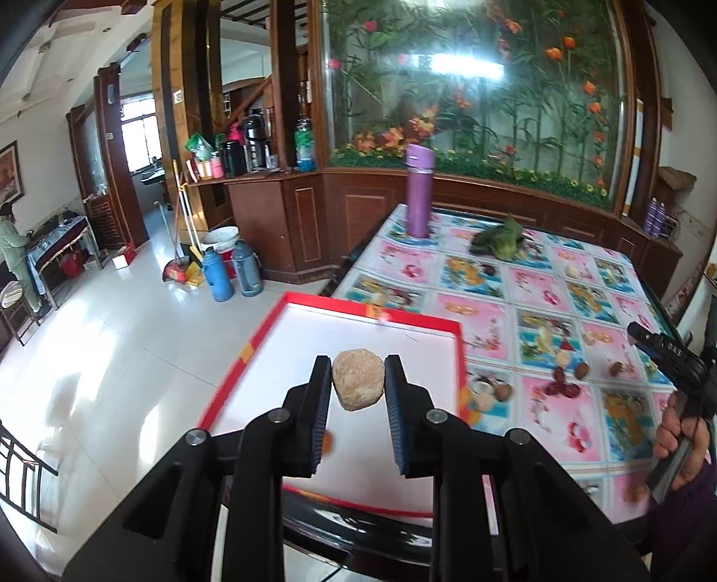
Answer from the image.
<question>I need to know: is the rough tan fruit at (358, 386) over 20 cm from the camera? (yes/no)</question>
<answer>No</answer>
<question>Next, the distance between the red-rimmed white tray at (457, 354) and the rough tan fruit at (358, 386). Answer in a sentence.</question>
<answer>That's roughly 27.2 cm.</answer>
<question>Estimate the real-world distance between the fruit-print tablecloth at (538, 287) and pixel (231, 169). Tell me briefly.</question>
<answer>Roughly 168.5 cm in a straight line.</answer>
<question>The red-rimmed white tray at (457, 354): less than 20 cm from camera? (yes/no)</question>
<answer>No</answer>
<question>Which of these is closer to the viewer: pixel (400, 291) or pixel (390, 372)? Tell me briefly.</question>
<answer>Pixel (390, 372), by the look of it.</answer>
<question>Is pixel (440, 257) further away from the camera than the fruit-print tablecloth at (538, 287)? (yes/no)</question>
<answer>Yes</answer>
<question>the depth at pixel (231, 169)? Answer in a sentence.</question>
<answer>Pixel (231, 169) sits about 145.6 cm away.</answer>
